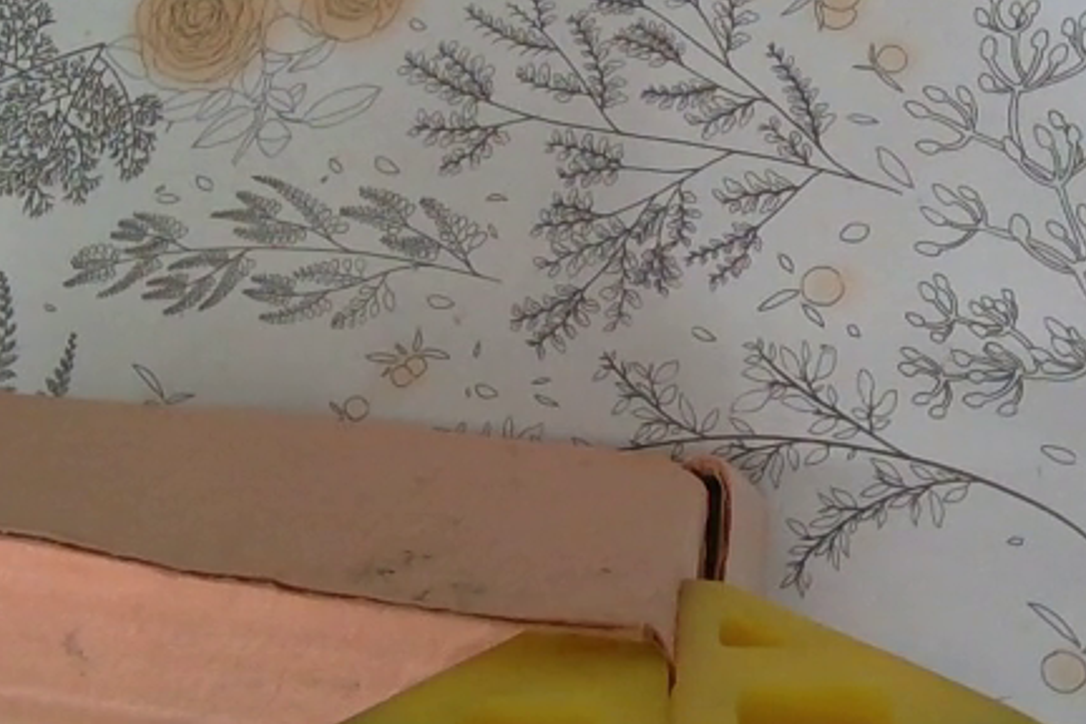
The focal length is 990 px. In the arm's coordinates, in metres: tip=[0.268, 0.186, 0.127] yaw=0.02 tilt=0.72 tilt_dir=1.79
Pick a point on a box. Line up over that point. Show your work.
Box: pixel (224, 549)
Where the gripper would land: (760, 583)
Offset right in the image ~ -0.047 m
Offset up in the image ~ 0.009 m
Image right, in the arm's axes = (cos(yaw), sin(yaw)) = (cos(0.02), sin(0.02)) = (1.000, 0.020)
Image up, in the arm's axes = (-sin(yaw), cos(yaw)) = (-0.020, 1.000)
Move = offset right * image right + offset up * image up = -0.047 * (1.000, 0.020) + 0.009 * (-0.020, 1.000) = (-0.047, 0.008) m
Target = tip + move = (0.268, 0.186) + (-0.047, 0.008) = (0.221, 0.194) m
Distance to move = sqrt((-0.047)**2 + 0.008**2) = 0.048 m
Lined up already (within 0.02 m)? 0.048 >= 0.02, so no
